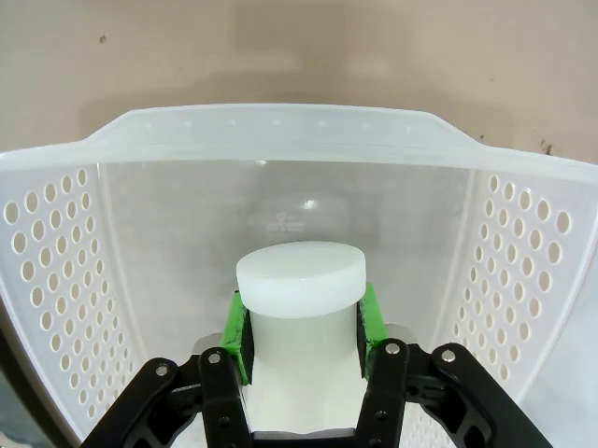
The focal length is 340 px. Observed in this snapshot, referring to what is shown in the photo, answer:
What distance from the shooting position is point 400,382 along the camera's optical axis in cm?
8.7

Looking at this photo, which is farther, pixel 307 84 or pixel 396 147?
pixel 307 84

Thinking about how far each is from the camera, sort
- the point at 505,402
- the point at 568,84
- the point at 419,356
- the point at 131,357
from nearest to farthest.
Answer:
the point at 505,402, the point at 419,356, the point at 568,84, the point at 131,357

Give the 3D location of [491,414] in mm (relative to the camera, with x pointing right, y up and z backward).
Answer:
(50, -48, -70)

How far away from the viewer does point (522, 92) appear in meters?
0.136

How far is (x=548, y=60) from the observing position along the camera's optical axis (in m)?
0.128

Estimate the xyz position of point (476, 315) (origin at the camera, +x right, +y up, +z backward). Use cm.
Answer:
(9.1, -4.2, -15.4)

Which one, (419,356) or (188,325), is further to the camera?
(188,325)

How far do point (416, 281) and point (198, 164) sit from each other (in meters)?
0.127

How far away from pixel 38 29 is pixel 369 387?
218 millimetres

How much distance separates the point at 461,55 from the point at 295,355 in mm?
151

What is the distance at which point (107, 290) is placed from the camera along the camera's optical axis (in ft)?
0.532

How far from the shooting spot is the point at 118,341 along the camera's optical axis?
0.561ft

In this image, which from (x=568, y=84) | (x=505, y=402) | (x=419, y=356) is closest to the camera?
(x=505, y=402)

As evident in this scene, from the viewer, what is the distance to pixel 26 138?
139 mm

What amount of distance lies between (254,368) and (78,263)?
0.096 metres

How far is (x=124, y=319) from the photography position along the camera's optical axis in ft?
0.586

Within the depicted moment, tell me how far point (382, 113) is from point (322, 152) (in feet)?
0.054

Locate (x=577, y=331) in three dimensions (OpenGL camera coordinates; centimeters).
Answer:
(22.7, -8.1, -20.1)

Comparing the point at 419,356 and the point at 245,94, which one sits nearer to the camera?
the point at 419,356

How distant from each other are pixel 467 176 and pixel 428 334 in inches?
3.89

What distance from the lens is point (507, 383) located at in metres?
0.121

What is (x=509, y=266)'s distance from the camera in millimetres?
128
